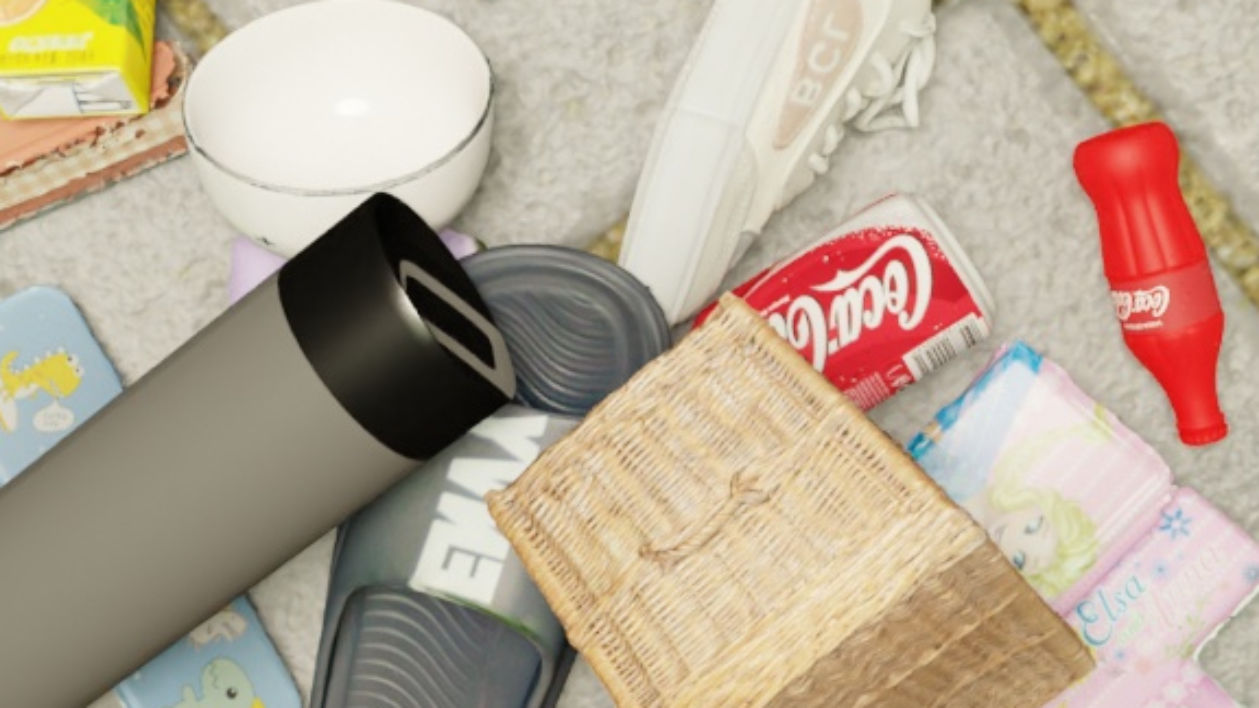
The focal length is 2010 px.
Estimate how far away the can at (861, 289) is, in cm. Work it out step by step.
Edge pixels: (794, 348), (961, 246)
Real span ≈ 7.2 cm
Apparent span = sqrt((961 - 794)^2 + (348 - 246)^2) = 196 px
Distance = focal length * real span / apparent span = 2010 * 7.2 / 196 = 73.8 cm
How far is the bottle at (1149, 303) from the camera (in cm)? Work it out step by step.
Edge pixels: (1118, 128), (1208, 445)
Real span ≈ 12.1 cm
Apparent span = sqrt((1208 - 1118)^2 + (445 - 128)^2) = 330 px
Distance = focal length * real span / apparent span = 2010 * 12.1 / 330 = 73.7 cm
